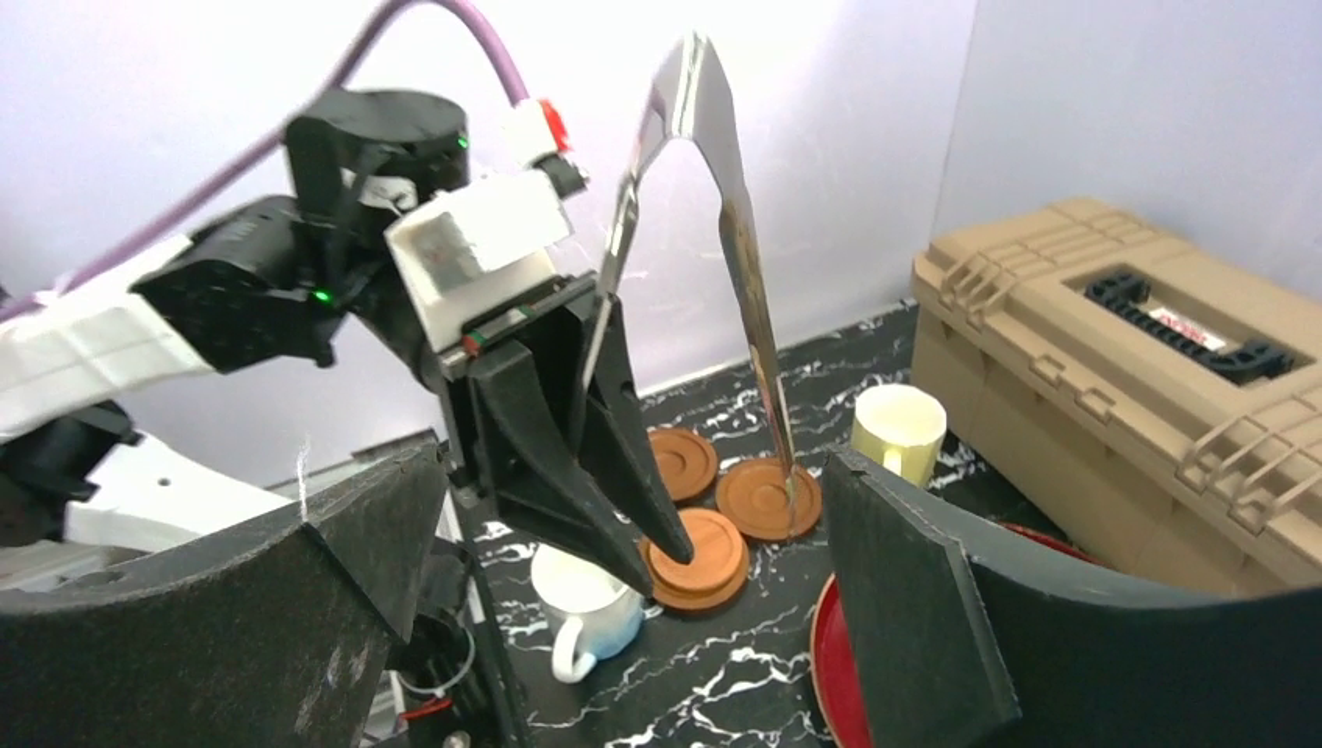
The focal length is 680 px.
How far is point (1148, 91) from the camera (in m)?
0.662
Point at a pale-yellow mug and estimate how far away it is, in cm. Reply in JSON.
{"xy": [897, 435], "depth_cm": 61.4}
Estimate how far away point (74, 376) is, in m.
0.344
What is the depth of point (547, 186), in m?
0.222
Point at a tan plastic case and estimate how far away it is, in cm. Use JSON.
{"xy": [1163, 458], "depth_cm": 48.6}
